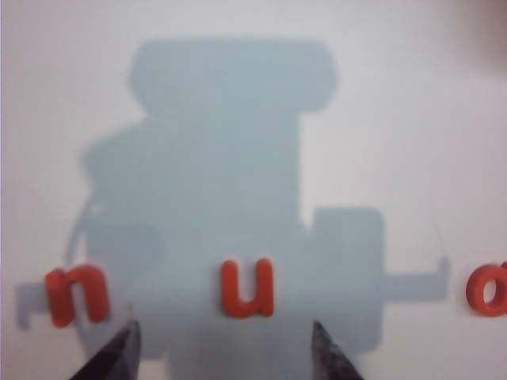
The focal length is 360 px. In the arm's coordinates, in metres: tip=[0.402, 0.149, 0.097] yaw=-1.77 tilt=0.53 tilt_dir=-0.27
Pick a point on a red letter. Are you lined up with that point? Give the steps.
Red letter: pixel (263, 304)
Going straight down, the gripper lands at: (233, 272)
Gap right in the image: about 0.013 m
Gap up in the image: about -0.014 m
Image right, in the arm's axes = (cos(yaw), sin(yaw)) = (cos(-1.77), sin(-1.77)) = (-0.198, -0.980)
Image up, in the arm's axes = (-sin(yaw), cos(yaw)) = (0.980, -0.198)
Move = gap right * image right + gap up * image up = 0.013 * (-0.198, -0.980) + (-0.014) * (0.980, -0.198) = (-0.016, -0.010) m
Target = tip + move = (0.402, 0.149) + (-0.016, -0.010) = (0.386, 0.139) m
Length of the move = sqrt((-0.016)^2 + (-0.010)^2) = 0.019 m
Lined up (within 0.02 m)? 0.019 < 0.02, so yes
